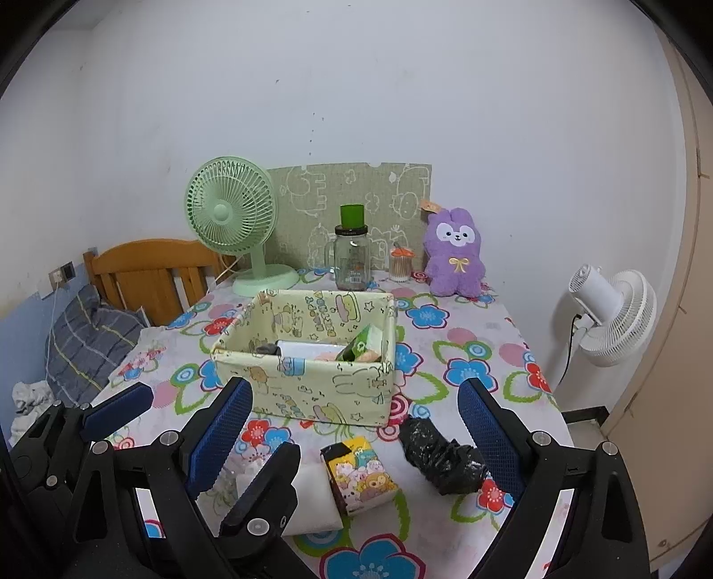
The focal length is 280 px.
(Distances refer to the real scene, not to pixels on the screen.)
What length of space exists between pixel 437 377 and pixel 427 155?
0.519 meters

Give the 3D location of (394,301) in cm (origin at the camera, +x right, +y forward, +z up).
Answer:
(5.3, 36.1, 0.5)

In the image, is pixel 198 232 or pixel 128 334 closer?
pixel 198 232

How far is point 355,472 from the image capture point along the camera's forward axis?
0.220m

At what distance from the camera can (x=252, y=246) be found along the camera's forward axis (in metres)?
0.550

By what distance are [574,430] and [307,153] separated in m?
1.575

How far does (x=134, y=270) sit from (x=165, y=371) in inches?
30.27

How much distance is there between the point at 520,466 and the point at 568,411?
1.353 metres

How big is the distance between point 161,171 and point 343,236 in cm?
69.3

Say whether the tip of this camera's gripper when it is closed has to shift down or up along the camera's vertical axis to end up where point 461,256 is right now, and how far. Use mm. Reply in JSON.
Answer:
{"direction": "up", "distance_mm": 142}

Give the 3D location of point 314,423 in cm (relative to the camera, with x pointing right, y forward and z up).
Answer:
(-4.6, 29.7, -13.8)

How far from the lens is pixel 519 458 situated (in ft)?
0.197

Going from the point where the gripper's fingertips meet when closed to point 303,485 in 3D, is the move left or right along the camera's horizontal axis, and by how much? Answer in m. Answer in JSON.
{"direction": "left", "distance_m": 0.046}

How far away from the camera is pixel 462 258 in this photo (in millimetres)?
556

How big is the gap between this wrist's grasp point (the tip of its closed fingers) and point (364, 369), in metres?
0.120

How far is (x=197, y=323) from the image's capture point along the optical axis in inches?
20.08

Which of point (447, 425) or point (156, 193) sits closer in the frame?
point (447, 425)

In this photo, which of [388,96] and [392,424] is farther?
[388,96]

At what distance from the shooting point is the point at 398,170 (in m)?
0.610

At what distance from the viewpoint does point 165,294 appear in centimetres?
85.8

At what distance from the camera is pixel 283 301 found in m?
0.395

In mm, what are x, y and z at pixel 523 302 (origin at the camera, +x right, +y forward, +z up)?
(508, 711, 8)

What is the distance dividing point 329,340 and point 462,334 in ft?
0.751

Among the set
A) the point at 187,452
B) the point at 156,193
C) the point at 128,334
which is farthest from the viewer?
the point at 128,334

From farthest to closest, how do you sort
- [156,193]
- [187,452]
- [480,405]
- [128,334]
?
[128,334] > [156,193] > [480,405] > [187,452]

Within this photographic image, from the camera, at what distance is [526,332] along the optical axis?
0.753 m

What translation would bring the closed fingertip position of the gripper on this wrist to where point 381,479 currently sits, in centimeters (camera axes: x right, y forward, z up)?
(2.3, 8.1, -12.0)
